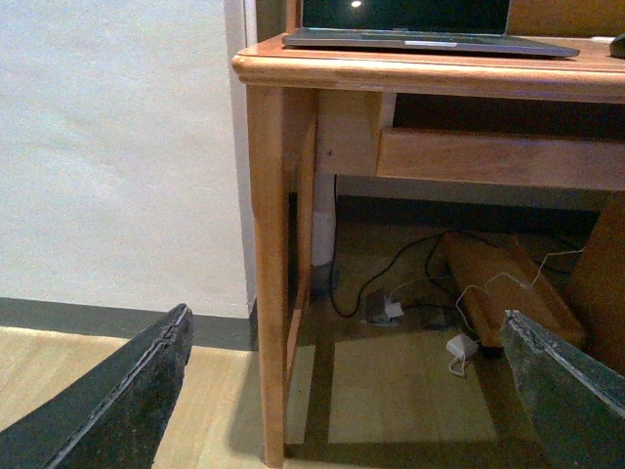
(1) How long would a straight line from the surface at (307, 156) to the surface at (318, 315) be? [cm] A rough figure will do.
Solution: Approx. 46cm.
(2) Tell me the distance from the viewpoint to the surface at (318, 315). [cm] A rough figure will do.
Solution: Approx. 111cm.
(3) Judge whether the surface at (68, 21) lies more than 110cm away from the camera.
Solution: Nope.
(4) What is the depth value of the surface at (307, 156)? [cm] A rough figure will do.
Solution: Approx. 90cm.
